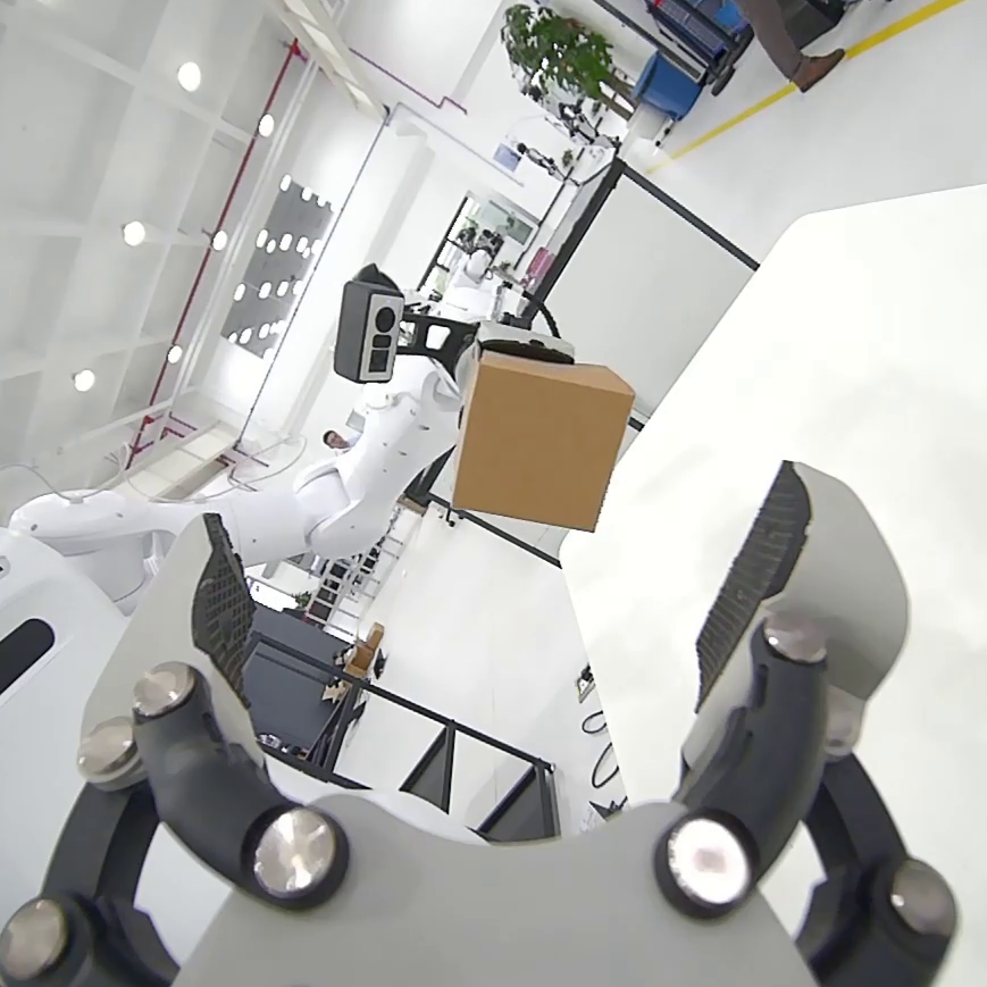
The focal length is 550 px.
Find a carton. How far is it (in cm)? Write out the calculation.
Pixel: (538, 440)
Edge pixels: (461, 425), (618, 453)
Apparent span = sqrt((618 - 461)**2 + (453 - 425)**2) = 159 px
Actual span ~ 8.7 cm
Depth = focal length * actual span / apparent span = 550 * 8.7 / 159 = 30.1 cm
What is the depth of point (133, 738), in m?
0.077
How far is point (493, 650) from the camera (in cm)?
269.7
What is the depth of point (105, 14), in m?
3.204
